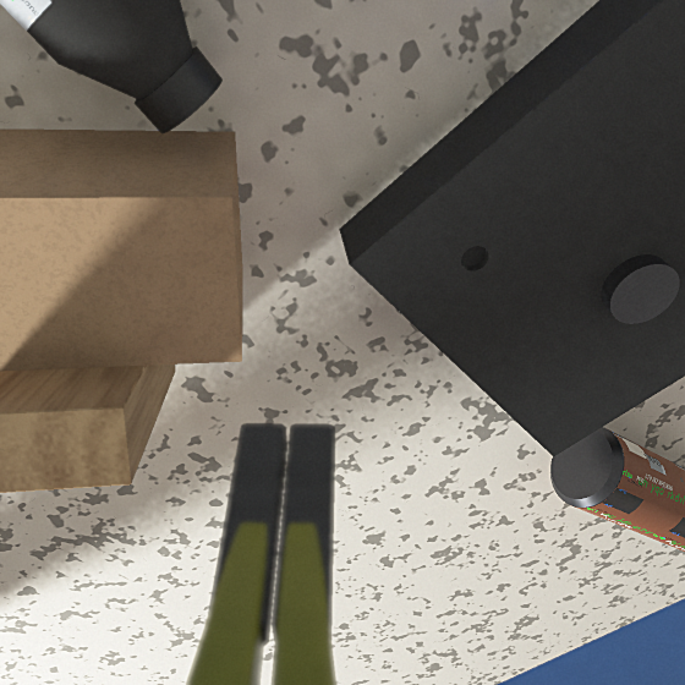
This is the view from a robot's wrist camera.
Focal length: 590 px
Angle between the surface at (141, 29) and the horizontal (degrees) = 34
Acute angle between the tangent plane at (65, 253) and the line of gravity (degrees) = 90
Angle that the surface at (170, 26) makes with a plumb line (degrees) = 33
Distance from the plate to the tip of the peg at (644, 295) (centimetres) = 0.9
